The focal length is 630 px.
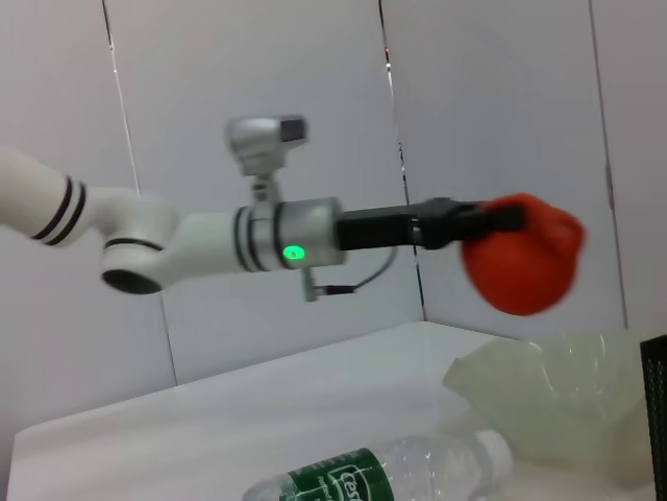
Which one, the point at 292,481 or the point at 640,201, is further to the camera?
the point at 640,201

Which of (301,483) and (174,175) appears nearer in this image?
(301,483)

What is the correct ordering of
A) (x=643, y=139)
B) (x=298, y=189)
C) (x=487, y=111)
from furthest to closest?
(x=298, y=189)
(x=487, y=111)
(x=643, y=139)

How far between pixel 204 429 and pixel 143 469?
9.5cm

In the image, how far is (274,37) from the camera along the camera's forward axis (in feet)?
3.013

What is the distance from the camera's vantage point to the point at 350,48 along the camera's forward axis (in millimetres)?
965

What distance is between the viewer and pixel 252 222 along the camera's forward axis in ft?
1.769

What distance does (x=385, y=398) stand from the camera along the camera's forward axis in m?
0.694

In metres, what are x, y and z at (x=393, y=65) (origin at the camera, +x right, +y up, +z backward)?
(0.082, 0.290, -0.983)

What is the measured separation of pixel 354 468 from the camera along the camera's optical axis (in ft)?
1.187

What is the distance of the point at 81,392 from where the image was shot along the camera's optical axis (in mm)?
855

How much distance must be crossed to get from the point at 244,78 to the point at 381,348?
1.430 feet

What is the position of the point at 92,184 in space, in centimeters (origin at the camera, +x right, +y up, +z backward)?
(-32.9, 9.0, -84.2)

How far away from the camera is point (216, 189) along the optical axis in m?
0.907

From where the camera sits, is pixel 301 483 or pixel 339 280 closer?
pixel 301 483

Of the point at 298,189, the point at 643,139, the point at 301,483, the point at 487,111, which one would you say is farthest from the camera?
the point at 298,189

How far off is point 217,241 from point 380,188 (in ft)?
1.639

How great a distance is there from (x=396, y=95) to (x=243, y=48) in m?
0.247

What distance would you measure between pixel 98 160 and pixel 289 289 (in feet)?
1.065

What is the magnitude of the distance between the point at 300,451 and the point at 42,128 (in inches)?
21.16

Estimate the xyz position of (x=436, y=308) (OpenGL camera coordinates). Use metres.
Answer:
(0.153, -0.090, -1.012)

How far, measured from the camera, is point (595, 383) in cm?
57.9

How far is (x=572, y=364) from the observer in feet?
1.962
